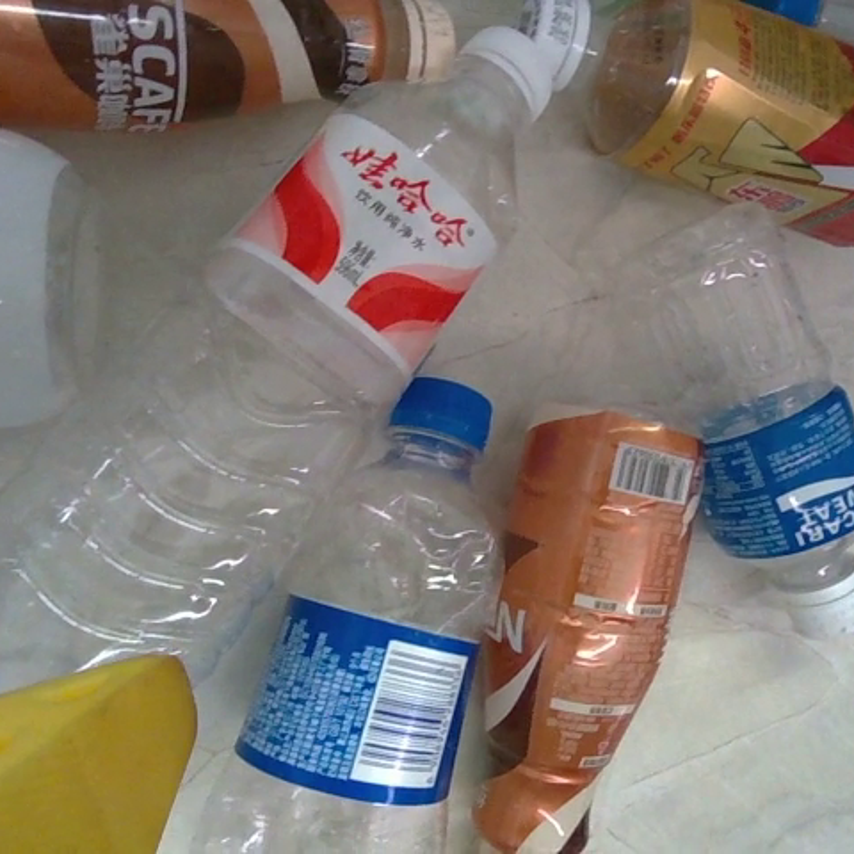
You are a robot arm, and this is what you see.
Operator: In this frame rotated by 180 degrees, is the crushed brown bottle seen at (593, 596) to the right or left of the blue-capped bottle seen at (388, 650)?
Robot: left
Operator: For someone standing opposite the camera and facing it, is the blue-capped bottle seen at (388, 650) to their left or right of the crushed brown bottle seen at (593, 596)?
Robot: right
